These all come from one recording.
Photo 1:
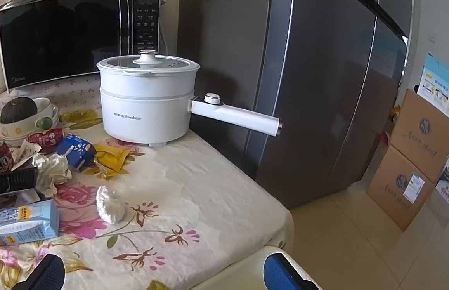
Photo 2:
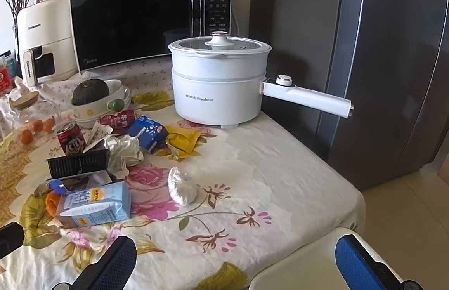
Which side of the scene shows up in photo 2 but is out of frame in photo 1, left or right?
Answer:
Left.
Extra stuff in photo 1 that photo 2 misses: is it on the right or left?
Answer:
Right.
